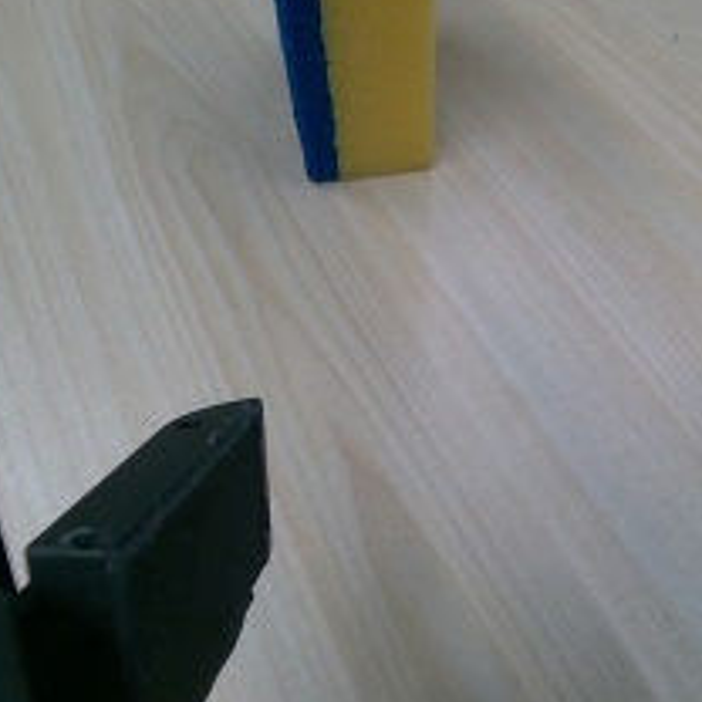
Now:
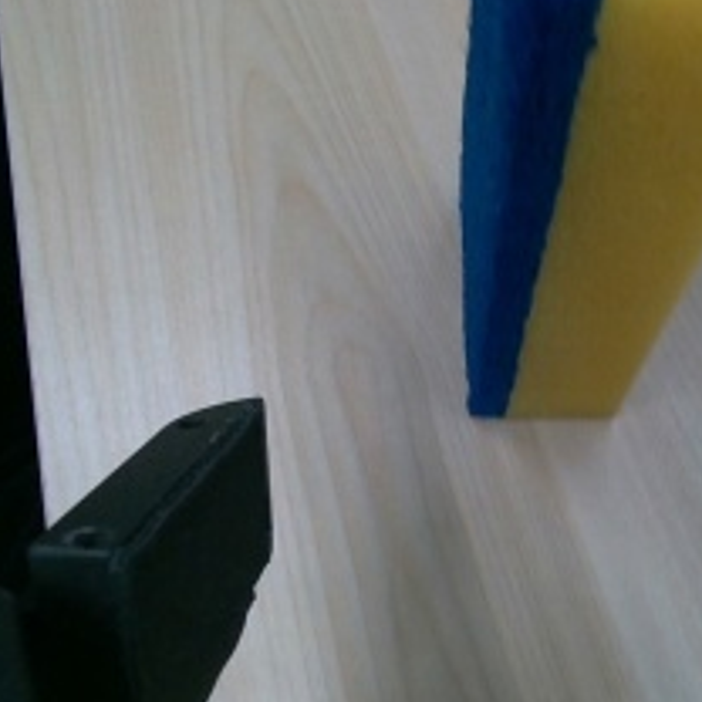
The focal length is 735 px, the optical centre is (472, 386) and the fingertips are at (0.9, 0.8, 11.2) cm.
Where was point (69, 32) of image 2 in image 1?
out of view
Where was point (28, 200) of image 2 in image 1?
out of view
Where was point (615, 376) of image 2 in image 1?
[420, 134]
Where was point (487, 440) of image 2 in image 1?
[330, 200]
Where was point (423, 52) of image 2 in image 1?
out of view
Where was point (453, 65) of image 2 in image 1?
out of view
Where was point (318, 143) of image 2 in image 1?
[153, 19]
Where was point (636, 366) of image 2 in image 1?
[434, 124]
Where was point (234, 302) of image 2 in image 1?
[92, 133]
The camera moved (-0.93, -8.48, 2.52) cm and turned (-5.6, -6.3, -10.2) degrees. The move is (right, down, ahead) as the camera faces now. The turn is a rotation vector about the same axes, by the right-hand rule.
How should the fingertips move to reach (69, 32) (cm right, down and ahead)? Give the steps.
In image 1: out of view, so can't triangulate
Depth ~ 21.4 cm
Right of the camera ~ -11.9 cm
Down from the camera ~ -10.5 cm
From the fingertips = (right, down, depth) - fingertips = (-11.9, -10.5, 21.4) - (0.9, 0.8, 11.2) = (-12.8, -11.3, 10.2) cm
Between the fingers? no
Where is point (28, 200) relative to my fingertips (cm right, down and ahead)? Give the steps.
In image 1: out of view, so can't triangulate
Depth ~ 18.9 cm
Right of the camera = (x - centre x) * depth / focal length = (28 - 472) * 18.9 / 735 = -11.4 cm
Down from the camera = (y - centre y) * depth / focal length = (200 - 386) * 18.9 / 735 = -4.8 cm
From the fingertips = (right, down, depth) - fingertips = (-11.4, -4.8, 18.9) - (0.9, 0.8, 11.2) = (-12.3, -5.6, 7.7) cm
Between the fingers? no
